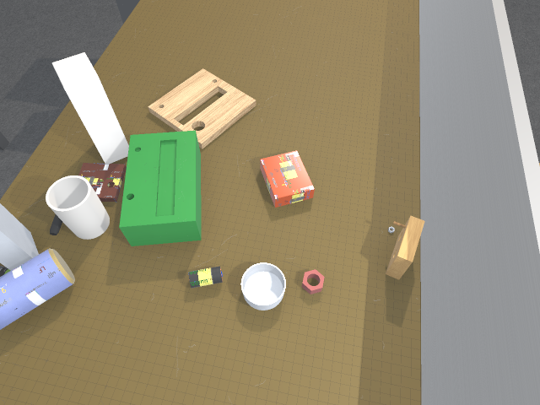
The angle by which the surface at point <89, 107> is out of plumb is 0 degrees.
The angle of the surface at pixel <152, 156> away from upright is 90 degrees.
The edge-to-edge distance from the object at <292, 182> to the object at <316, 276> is 0.14 m.
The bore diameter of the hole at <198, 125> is 0.03 m.
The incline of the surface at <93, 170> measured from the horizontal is 0 degrees.
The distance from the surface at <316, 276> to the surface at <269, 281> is 0.08 m.
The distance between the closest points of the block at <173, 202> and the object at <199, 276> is 0.06 m.
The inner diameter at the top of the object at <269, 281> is 0.06 m.
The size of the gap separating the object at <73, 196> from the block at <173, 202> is 0.04 m.
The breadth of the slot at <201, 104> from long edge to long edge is 0.03 m.
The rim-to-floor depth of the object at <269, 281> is 0.03 m.
